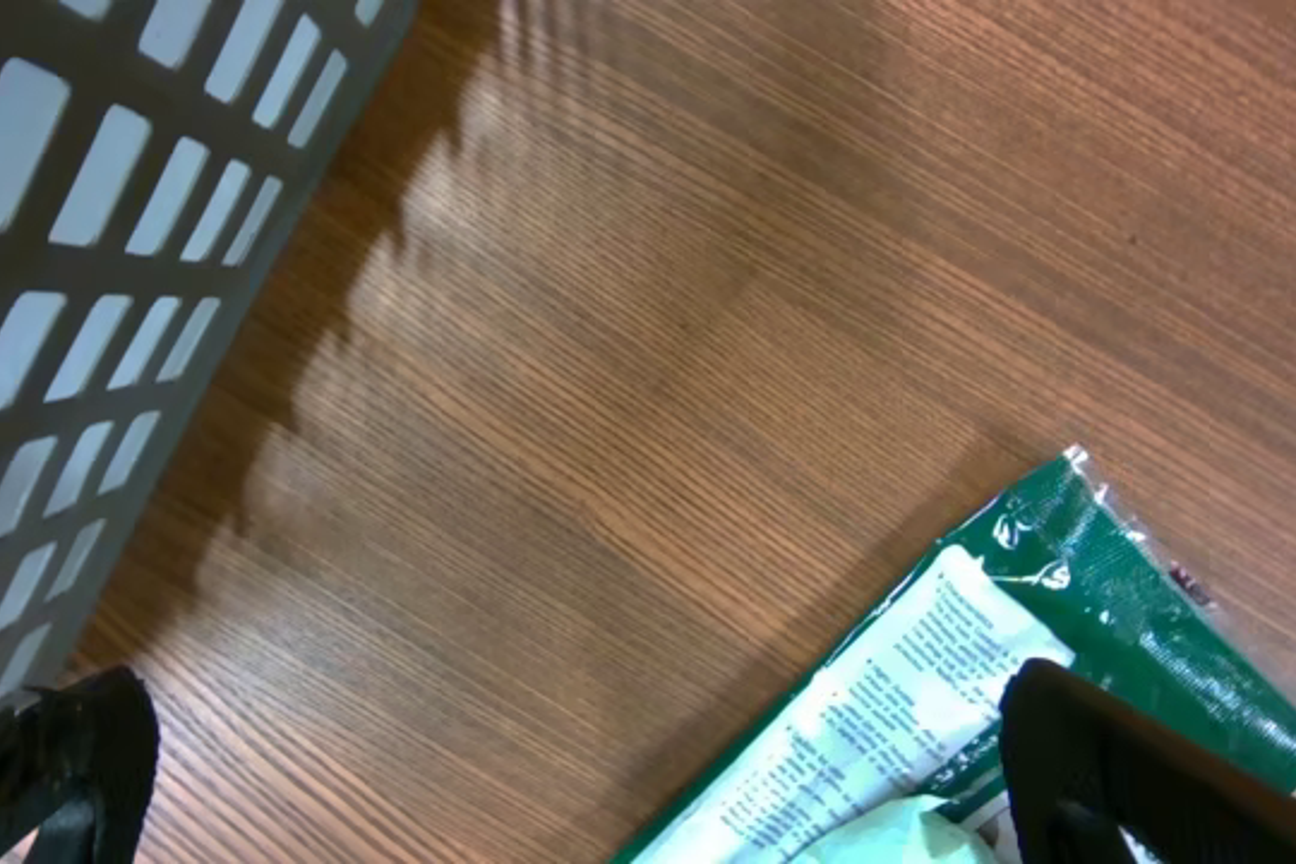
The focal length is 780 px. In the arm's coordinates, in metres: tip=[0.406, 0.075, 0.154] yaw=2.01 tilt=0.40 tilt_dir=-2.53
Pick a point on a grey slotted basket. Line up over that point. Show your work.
Grey slotted basket: at (85, 142)
Going straight down, the gripper lands at: (630, 503)
Gap right in the image ≈ -0.097 m
Gap up in the image ≈ 0.083 m
Image right, in the arm's axes = (cos(yaw), sin(yaw)) = (cos(2.01), sin(2.01)) = (-0.425, 0.905)
Image up, in the arm's axes = (-sin(yaw), cos(yaw)) = (-0.905, -0.425)
Move = gap right × image right + gap up × image up = -0.097 × (-0.425, 0.905) + 0.083 × (-0.905, -0.425) = (-0.034, -0.123) m
New position = tip + move = (0.406, 0.075) + (-0.034, -0.123) = (0.372, -0.048) m
Distance to move = √((-0.034)² + (-0.123)²) = 0.128 m
Lined up already (within 0.02 m)? 0.128 ≥ 0.02, so no
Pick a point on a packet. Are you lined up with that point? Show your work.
Packet: at (1040, 584)
Going straight down, the gripper lands at: (630, 503)
Gap right in the image ≈ 0.130 m
Gap up in the image ≈ -0.021 m
Image right, in the arm's axes = (cos(yaw), sin(yaw)) = (cos(2.01), sin(2.01)) = (-0.425, 0.905)
Image up, in the arm's axes = (-sin(yaw), cos(yaw)) = (-0.905, -0.425)
Move = gap right × image right + gap up × image up = 0.130 × (-0.425, 0.905) + (-0.021) × (-0.905, -0.425) = (-0.036, 0.127) m
New position = tip + move = (0.406, 0.075) + (-0.036, 0.127) = (0.370, 0.202) m
Distance to move = √((-0.036)² + 0.127²) = 0.132 m
Lined up (within 0.02 m)? 0.132 ≥ 0.02, so no
